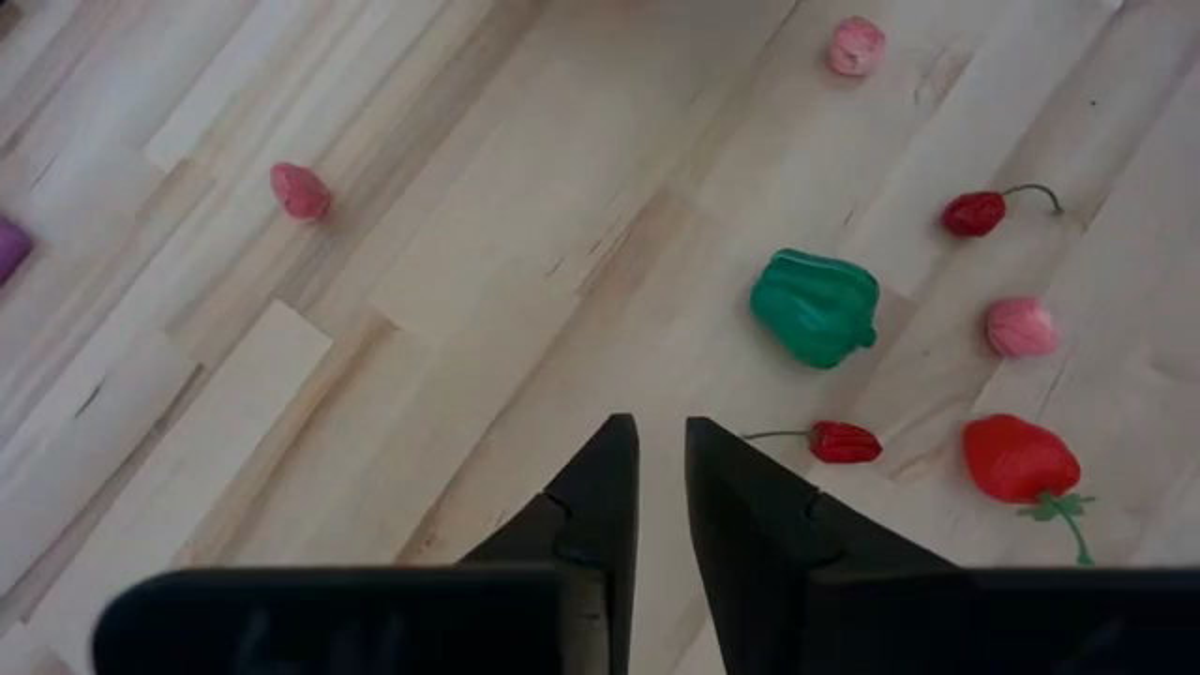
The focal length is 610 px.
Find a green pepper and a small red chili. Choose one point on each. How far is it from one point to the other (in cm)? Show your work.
Green pepper: pixel (814, 299), depth ≈ 26.2 cm
Small red chili: pixel (972, 214), depth ≈ 28.6 cm
Offset in the image plane ≈ 9.4 cm
Depth offset = 28.6 - 26.2 = 2.4 cm
Straight-line distance = √(offset in the image plane² + depth offset²) = √(9.4² + 2.4²) = 9.7 cm
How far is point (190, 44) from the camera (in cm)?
34.3
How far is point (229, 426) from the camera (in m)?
0.310
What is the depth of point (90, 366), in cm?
31.9
